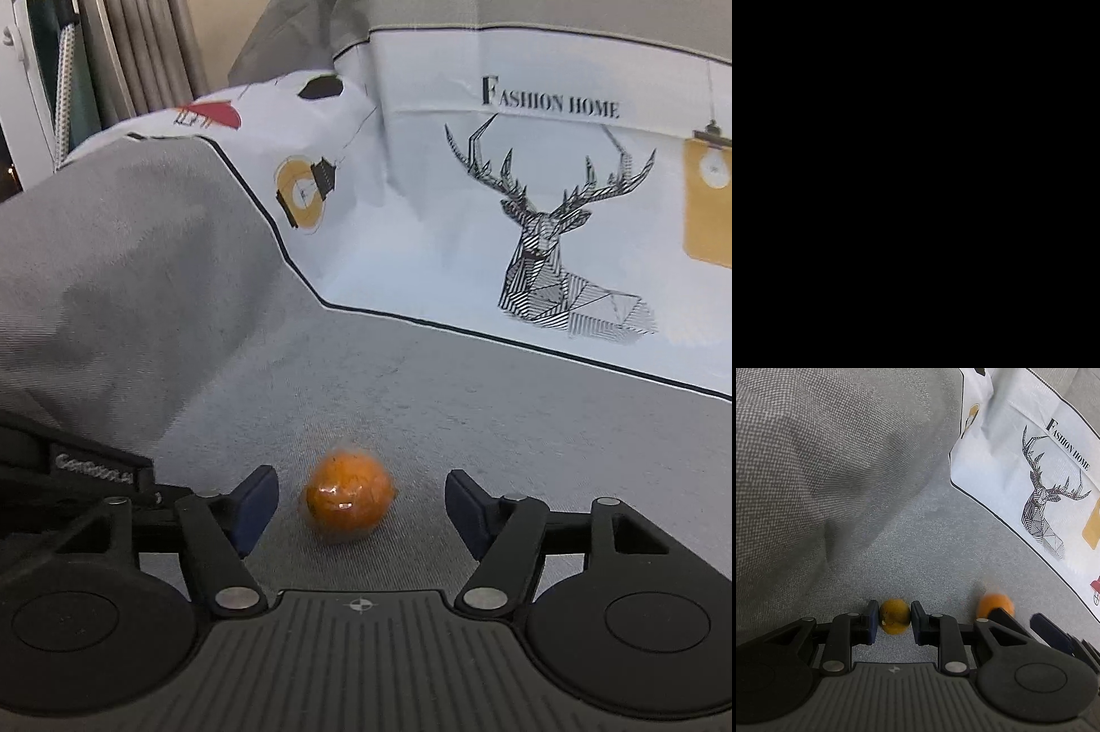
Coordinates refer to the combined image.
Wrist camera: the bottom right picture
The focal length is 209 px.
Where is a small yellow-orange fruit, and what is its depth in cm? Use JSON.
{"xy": [895, 615], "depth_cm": 13.7}
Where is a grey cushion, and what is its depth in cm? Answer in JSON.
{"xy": [763, 480], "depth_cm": 5.4}
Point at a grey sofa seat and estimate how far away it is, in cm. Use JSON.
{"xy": [930, 542], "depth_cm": 22.3}
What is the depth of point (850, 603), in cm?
16.9
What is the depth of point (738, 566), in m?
0.057
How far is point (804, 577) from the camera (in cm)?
11.5
